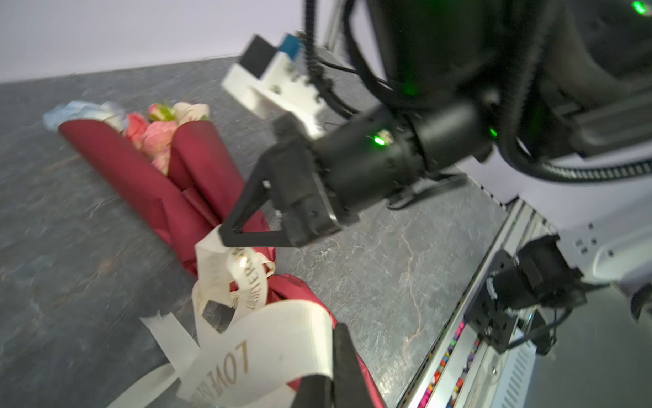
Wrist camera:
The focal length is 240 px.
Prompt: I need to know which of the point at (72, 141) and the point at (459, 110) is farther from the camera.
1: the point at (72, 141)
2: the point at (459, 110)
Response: 1

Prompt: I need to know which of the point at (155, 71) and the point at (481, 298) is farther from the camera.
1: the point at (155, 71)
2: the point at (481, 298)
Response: 1

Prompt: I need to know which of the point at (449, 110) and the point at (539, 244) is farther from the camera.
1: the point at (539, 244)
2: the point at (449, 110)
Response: 1

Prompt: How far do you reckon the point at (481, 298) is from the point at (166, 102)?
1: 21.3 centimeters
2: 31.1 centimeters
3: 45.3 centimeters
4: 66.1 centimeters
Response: 4

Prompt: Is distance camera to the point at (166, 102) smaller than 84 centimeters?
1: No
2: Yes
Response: 2

